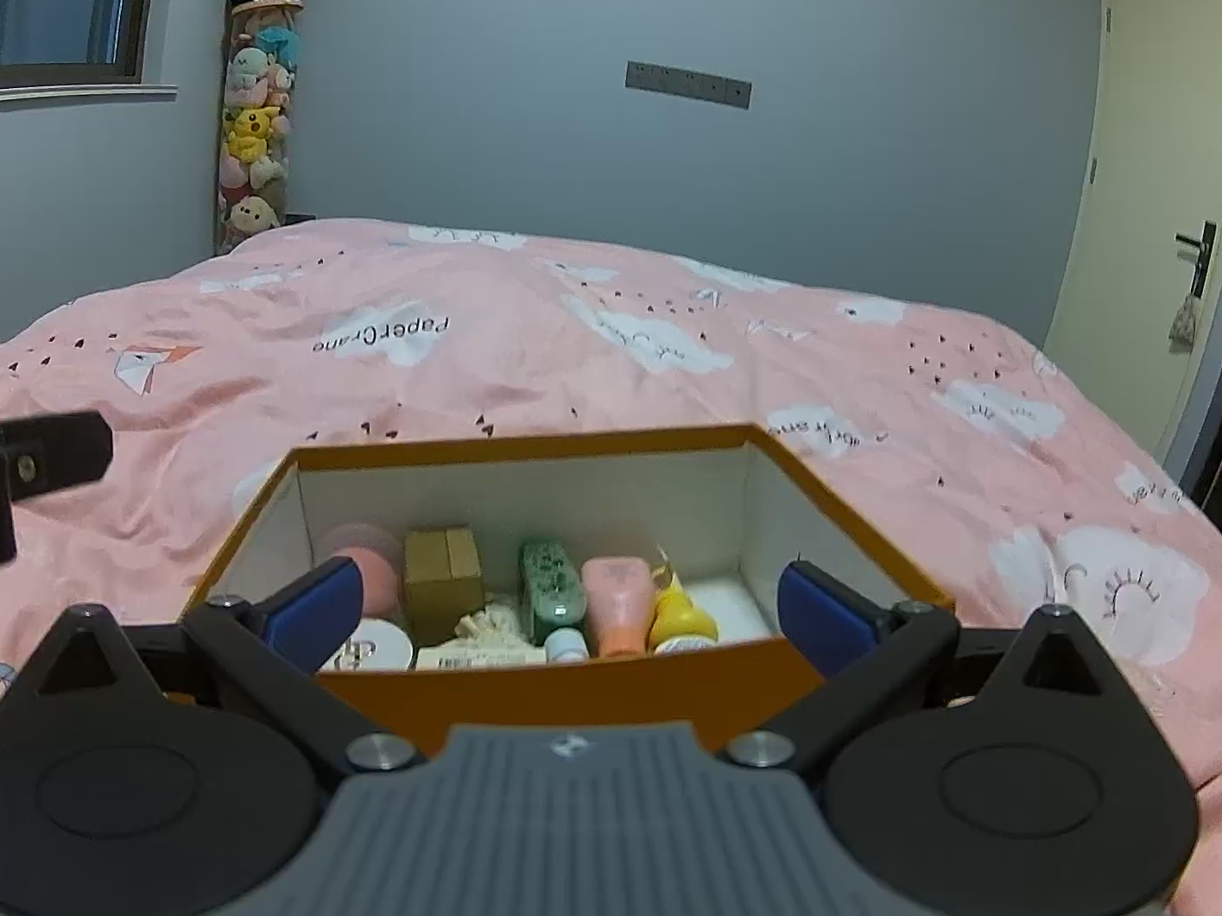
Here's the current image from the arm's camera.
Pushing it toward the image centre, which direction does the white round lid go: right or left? right
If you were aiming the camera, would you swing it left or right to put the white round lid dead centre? left
